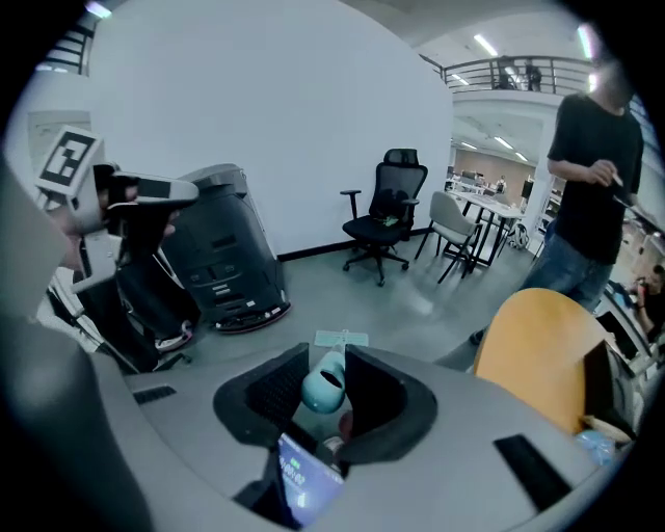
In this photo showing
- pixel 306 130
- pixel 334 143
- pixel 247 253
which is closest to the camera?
pixel 247 253

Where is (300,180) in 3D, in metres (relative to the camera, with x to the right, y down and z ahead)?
(-0.284, -0.760, 1.283)

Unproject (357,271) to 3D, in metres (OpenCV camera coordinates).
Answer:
(0.247, 0.060, 1.523)

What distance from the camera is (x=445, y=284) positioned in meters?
1.318

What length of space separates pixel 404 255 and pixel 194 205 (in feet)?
6.125

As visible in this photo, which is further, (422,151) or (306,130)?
(422,151)

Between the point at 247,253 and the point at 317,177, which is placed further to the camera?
the point at 317,177

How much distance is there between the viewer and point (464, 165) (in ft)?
13.981

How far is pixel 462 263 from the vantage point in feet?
5.071

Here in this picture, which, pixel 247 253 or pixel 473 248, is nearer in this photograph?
pixel 247 253

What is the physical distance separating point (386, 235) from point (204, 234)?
46.37 inches

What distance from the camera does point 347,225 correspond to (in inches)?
52.79

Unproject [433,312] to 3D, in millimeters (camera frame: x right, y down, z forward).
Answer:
(800, 369, 1094)

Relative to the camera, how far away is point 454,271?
1443mm

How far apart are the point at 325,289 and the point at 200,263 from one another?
37.68 inches

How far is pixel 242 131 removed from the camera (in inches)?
35.50

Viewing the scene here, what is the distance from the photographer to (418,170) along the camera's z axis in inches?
45.22

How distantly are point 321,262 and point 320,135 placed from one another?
120.5 cm

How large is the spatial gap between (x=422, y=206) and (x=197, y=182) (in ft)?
7.307

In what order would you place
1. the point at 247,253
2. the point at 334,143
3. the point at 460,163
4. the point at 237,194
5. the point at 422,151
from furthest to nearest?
the point at 460,163, the point at 422,151, the point at 334,143, the point at 247,253, the point at 237,194

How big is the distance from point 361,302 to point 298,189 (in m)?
1.127

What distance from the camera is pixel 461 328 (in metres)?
0.944

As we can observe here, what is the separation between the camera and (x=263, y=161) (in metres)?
1.096
